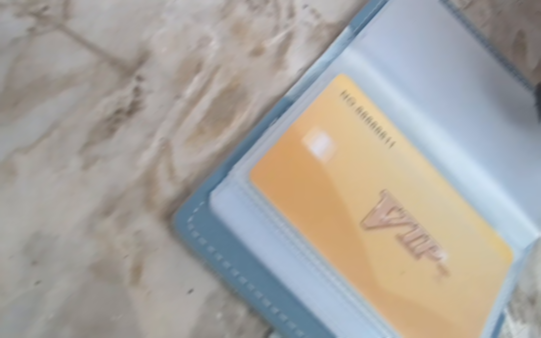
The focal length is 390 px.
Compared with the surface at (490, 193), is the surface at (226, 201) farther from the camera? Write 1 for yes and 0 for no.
0
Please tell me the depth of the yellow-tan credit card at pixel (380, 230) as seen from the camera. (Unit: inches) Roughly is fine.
roughly 5 inches
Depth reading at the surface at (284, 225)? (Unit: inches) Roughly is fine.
roughly 4 inches
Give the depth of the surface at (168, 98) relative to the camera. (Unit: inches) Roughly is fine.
roughly 5 inches
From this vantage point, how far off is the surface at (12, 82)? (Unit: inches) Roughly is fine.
roughly 4 inches
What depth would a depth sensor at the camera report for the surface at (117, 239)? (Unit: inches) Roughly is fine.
roughly 4 inches
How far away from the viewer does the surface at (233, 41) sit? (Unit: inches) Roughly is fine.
roughly 6 inches
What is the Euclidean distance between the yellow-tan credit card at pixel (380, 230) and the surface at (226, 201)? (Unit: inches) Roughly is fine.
roughly 2 inches
